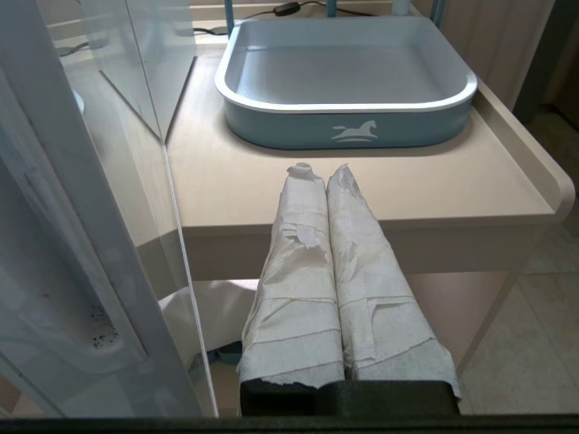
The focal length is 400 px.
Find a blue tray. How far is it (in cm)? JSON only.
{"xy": [346, 84], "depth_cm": 63.8}
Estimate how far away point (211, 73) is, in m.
0.68
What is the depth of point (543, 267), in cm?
145.9
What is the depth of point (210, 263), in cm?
45.6
